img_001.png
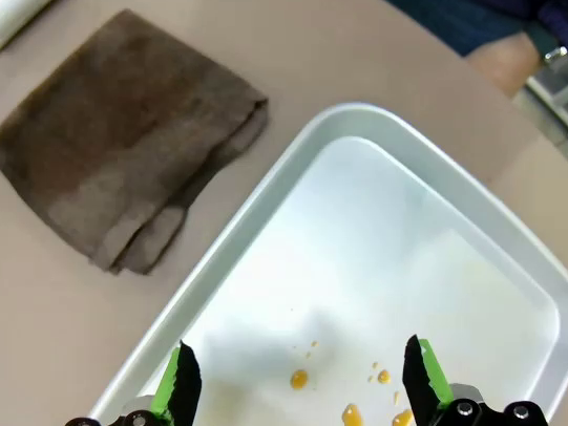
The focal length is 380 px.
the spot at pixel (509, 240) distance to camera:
269 mm
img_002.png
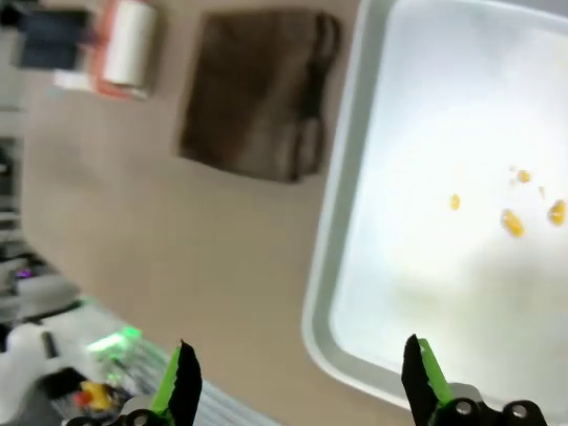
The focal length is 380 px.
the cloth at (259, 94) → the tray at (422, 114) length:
152 mm
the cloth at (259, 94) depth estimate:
353 mm
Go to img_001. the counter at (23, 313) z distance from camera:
220 mm
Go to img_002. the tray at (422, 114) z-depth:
285 mm
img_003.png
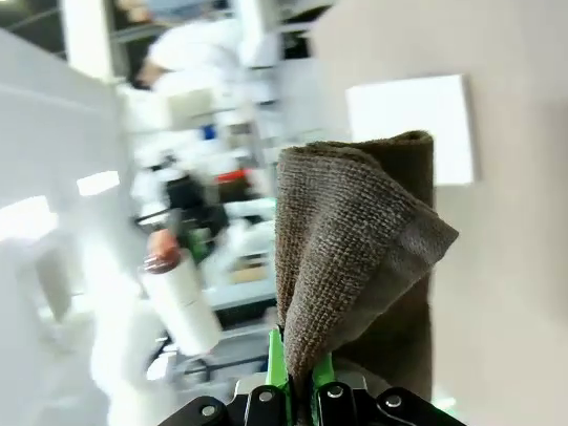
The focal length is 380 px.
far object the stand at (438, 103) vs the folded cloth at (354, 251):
The stand
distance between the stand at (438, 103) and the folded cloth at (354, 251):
286 mm
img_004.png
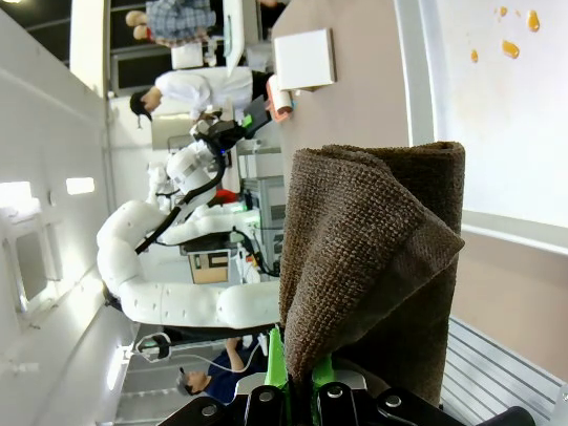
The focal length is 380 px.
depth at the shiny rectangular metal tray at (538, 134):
267 mm
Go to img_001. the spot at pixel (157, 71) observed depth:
262 mm
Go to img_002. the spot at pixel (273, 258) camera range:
375 mm
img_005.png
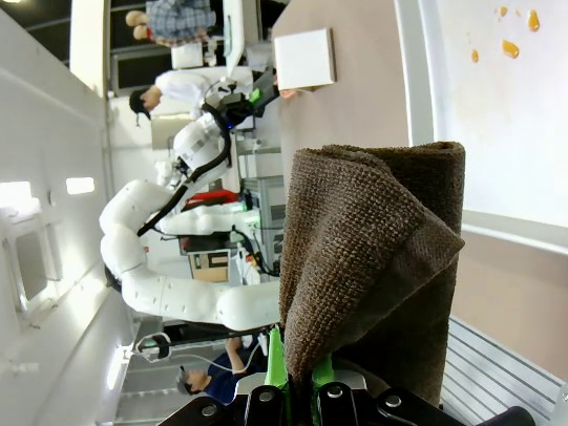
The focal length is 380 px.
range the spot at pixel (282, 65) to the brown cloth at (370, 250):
689 mm
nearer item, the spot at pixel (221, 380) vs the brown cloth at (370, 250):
The brown cloth at (370, 250)
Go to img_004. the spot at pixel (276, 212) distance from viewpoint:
2658 mm
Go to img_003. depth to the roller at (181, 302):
325 mm
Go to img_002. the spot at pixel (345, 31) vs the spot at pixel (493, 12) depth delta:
69 mm
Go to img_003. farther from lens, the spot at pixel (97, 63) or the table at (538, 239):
The spot at pixel (97, 63)
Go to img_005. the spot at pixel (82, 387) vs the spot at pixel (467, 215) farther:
The spot at pixel (82, 387)
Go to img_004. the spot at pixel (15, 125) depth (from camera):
2558 mm
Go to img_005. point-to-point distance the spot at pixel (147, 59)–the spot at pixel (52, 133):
2970 mm
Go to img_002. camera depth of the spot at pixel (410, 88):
288 mm
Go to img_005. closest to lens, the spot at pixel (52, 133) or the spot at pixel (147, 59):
The spot at pixel (52, 133)
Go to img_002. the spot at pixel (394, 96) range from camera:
296 mm
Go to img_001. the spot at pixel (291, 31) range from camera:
297 mm
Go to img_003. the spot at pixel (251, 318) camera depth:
6037 mm
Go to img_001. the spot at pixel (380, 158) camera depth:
277 mm
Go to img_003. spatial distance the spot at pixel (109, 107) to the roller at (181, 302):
5684 mm
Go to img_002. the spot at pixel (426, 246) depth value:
292 mm
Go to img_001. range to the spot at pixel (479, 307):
262 mm
